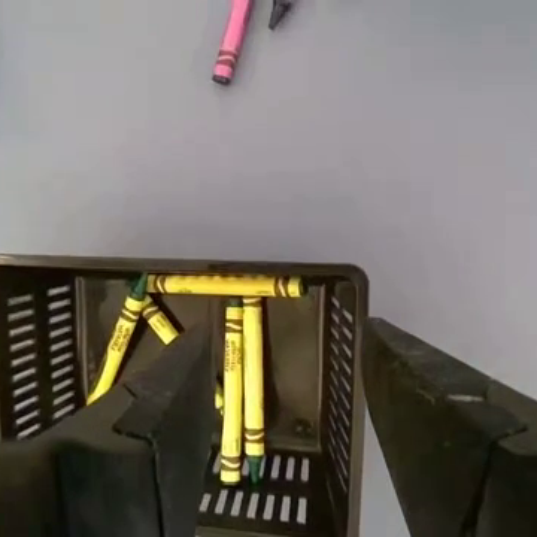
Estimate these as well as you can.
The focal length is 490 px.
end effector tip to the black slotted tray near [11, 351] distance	152 mm
